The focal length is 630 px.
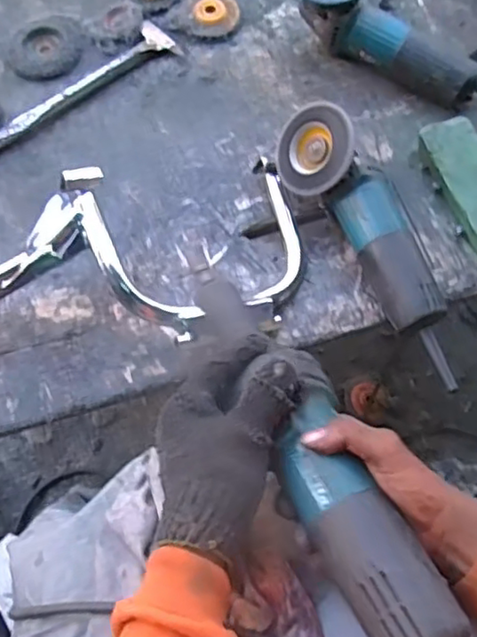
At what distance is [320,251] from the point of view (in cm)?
75.3

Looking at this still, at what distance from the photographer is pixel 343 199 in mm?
720

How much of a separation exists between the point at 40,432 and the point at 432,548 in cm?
76.2

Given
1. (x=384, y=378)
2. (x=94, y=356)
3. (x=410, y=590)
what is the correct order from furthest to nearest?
1. (x=384, y=378)
2. (x=94, y=356)
3. (x=410, y=590)

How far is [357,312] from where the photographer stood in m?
0.715

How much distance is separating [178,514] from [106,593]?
0.139m

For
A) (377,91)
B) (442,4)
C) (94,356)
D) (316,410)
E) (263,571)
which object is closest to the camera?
(316,410)

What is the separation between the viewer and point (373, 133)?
0.797 m

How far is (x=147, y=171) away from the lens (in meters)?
0.771

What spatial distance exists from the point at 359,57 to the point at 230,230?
0.911 feet

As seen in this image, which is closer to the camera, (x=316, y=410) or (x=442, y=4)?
(x=316, y=410)

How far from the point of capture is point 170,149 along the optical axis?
784 mm

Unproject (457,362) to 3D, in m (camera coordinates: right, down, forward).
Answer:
(0.368, 0.075, 1.084)

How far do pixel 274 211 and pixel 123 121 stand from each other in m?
0.230

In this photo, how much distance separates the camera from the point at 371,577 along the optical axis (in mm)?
409

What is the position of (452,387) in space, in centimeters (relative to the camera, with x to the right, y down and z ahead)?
(21.8, 7.0, 65.6)

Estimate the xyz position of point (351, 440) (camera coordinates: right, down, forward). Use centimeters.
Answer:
(7.7, 8.3, 43.9)

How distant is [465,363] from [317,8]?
623mm

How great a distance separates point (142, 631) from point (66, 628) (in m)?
0.153

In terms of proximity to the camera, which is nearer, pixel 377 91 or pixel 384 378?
pixel 377 91

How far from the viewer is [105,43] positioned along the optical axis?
83.1 cm

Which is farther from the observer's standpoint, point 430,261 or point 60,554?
point 430,261

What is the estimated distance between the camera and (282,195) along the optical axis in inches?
29.45
